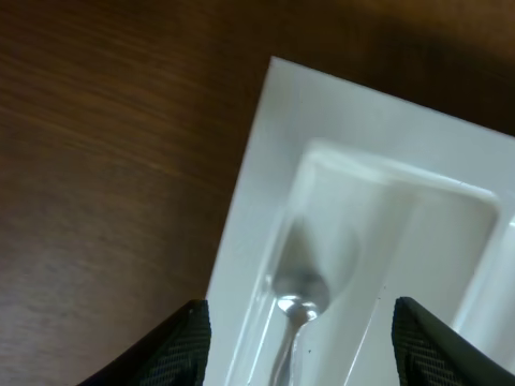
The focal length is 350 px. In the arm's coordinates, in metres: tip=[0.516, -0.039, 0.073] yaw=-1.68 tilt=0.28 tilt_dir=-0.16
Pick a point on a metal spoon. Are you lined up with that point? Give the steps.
Metal spoon: pixel (300, 290)
Where the gripper would land: (299, 236)
Error right in the image ≈ 0.001 m
Error up in the image ≈ -0.028 m
Image right, in the arm's axes = (cos(yaw), sin(yaw)) = (cos(-1.68), sin(-1.68)) = (-0.109, -0.994)
Image up, in the arm's axes = (-sin(yaw), cos(yaw)) = (0.994, -0.109)
Move = error right × image right + error up × image up = 0.001 × (-0.109, -0.994) + (-0.028) × (0.994, -0.109) = (-0.028, 0.002) m
New position = tip + move = (0.516, -0.039) + (-0.028, 0.002) = (0.488, -0.037) m
Distance to move = √((-0.028)² + 0.002²) = 0.028 m
Lined up (within 0.02 m)? 0.028 ≥ 0.02, so no
